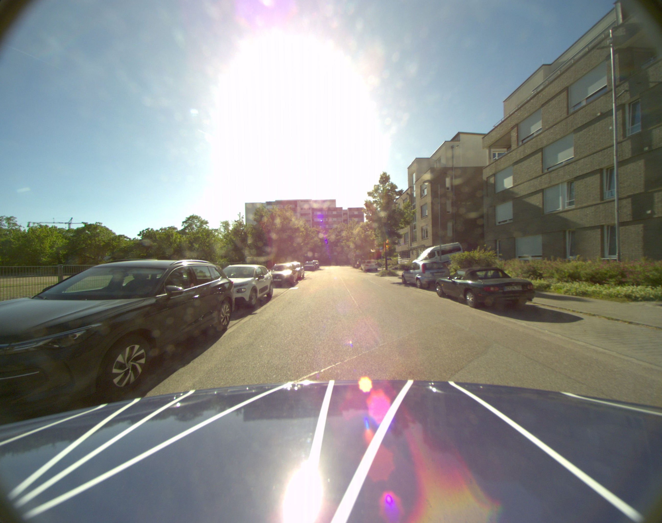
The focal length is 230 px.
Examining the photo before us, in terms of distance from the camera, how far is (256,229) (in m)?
29.5

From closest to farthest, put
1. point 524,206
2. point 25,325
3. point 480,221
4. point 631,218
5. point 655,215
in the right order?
point 25,325 < point 655,215 < point 631,218 < point 524,206 < point 480,221

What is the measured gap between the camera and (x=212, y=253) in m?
48.7

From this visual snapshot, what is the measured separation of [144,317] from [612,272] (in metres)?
14.5

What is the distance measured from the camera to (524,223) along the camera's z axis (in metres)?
17.6

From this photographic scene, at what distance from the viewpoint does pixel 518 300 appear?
258 inches

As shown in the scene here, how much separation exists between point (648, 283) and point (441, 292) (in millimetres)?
6235

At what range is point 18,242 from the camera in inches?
1891

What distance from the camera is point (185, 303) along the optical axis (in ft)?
13.4

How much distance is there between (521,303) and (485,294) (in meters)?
0.91

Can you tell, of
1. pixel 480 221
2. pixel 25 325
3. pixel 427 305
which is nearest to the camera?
pixel 25 325

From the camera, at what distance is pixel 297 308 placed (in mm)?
8587

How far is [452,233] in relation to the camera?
29.3 m

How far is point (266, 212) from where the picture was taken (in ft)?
96.6

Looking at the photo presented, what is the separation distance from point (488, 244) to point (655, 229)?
11236 millimetres

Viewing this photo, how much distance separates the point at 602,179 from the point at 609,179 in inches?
11.8

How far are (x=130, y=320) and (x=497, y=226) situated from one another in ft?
81.7

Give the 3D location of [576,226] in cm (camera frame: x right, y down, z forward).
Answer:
(1462, -224, 1390)

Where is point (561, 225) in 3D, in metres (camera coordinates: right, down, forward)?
(14.62, -2.44, 14.84)

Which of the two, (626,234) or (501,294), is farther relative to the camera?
(626,234)

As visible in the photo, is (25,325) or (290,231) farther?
(290,231)

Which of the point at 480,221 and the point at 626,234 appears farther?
the point at 480,221

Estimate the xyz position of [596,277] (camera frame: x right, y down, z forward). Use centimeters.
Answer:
(1032, 51, 908)
